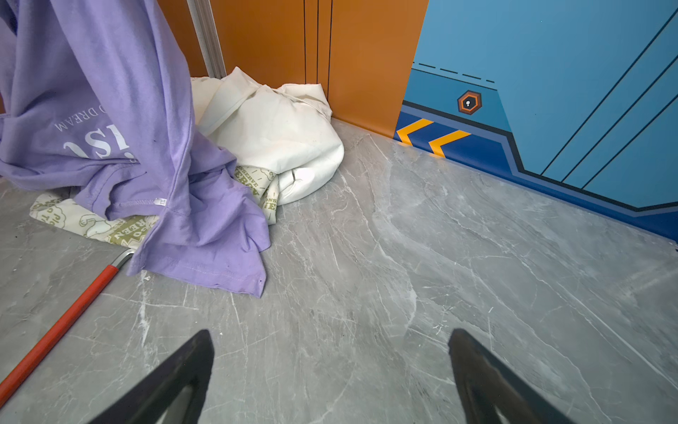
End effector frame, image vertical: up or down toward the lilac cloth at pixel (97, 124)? up
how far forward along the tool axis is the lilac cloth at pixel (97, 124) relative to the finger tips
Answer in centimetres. 27.2
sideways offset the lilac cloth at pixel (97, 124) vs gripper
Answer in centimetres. 31.0 to the left
